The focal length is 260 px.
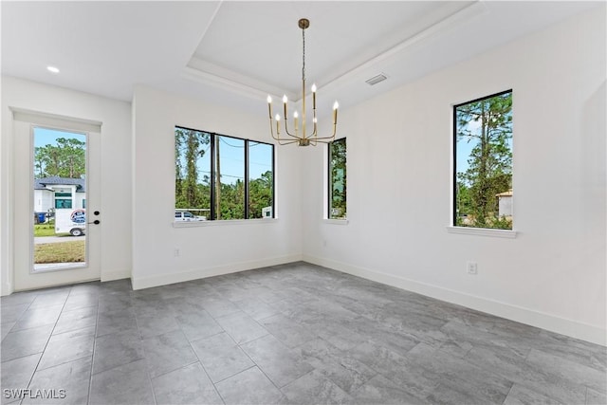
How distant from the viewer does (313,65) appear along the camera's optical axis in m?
3.71

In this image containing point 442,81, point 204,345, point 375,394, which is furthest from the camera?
point 442,81

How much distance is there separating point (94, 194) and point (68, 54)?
2.00 metres

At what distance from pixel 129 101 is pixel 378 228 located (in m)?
4.46

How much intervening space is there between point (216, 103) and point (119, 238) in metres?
2.68

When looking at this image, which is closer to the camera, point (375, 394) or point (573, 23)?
point (375, 394)

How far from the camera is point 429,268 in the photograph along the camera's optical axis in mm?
3408

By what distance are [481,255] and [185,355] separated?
312cm

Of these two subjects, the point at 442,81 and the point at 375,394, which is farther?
the point at 442,81

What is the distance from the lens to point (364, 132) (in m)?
4.25

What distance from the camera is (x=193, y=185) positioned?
4301mm

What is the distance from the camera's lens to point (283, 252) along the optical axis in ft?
17.2

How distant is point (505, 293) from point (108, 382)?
3596 mm

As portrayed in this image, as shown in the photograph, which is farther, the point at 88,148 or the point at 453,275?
the point at 88,148

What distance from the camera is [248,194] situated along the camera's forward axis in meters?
4.90

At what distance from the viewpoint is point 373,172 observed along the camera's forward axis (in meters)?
4.12

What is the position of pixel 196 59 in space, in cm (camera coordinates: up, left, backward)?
(193, 143, -353)

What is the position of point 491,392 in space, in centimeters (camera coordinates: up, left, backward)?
(-121, -121, -168)

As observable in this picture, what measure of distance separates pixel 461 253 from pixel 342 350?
1922mm

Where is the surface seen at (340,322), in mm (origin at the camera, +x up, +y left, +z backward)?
(-1218, -372, -2672)

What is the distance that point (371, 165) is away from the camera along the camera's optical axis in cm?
415

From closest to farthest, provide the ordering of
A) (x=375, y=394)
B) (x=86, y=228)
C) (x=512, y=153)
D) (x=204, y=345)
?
1. (x=375, y=394)
2. (x=204, y=345)
3. (x=512, y=153)
4. (x=86, y=228)

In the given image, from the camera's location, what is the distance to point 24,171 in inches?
139
